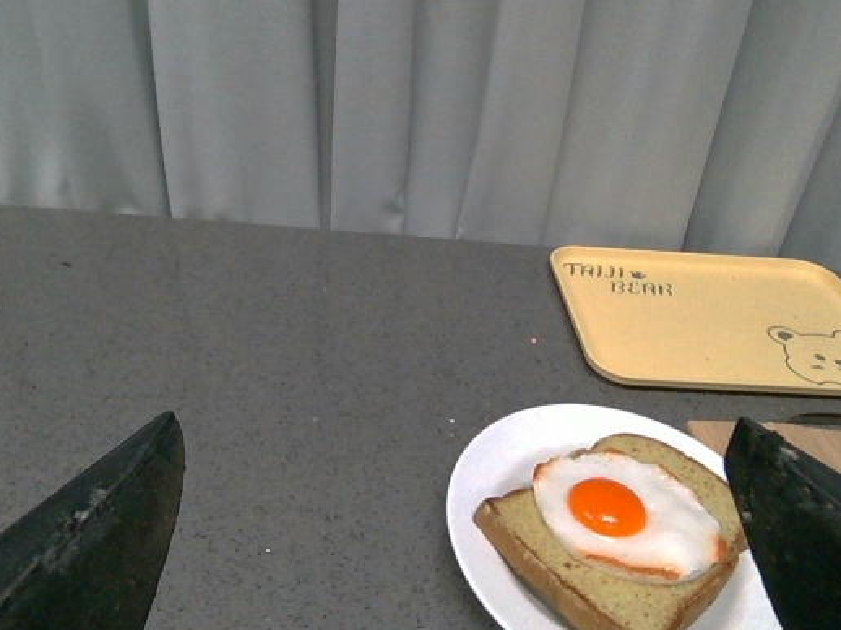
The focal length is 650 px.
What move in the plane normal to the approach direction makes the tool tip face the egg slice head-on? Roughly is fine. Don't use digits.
five inches to the right, then eight inches down
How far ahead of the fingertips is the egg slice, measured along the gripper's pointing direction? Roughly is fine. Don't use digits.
seven inches
